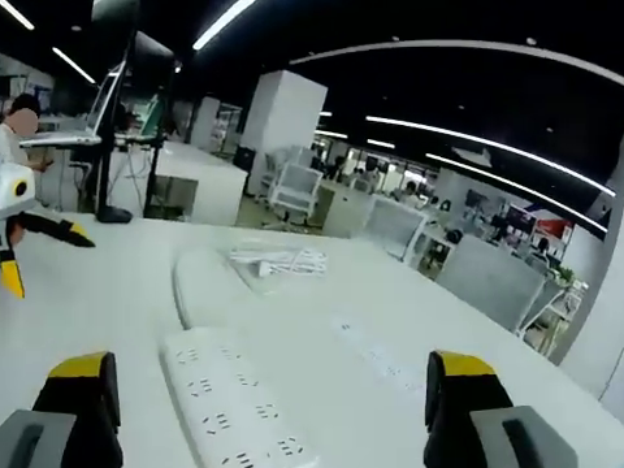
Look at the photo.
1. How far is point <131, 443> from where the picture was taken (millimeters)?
148 millimeters
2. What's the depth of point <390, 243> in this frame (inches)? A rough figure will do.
77 inches
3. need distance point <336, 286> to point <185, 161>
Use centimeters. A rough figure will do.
183 centimeters
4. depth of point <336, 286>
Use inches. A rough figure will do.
25 inches
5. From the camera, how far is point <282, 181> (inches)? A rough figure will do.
123 inches
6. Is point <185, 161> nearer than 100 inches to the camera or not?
yes
